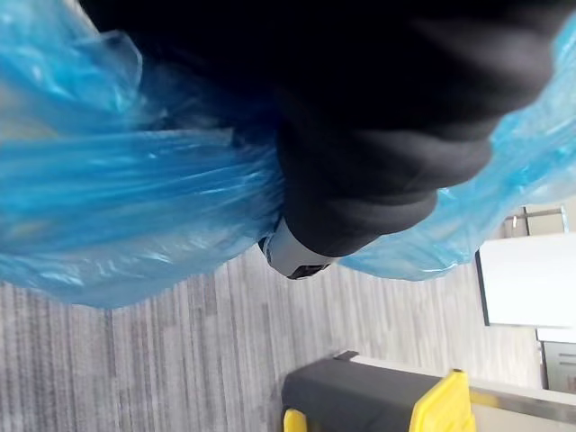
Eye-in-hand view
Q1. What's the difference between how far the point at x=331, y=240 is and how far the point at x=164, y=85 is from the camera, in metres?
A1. 0.026 metres.

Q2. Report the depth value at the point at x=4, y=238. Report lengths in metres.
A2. 0.083 metres.

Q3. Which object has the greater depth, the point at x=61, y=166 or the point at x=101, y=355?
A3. The point at x=101, y=355.

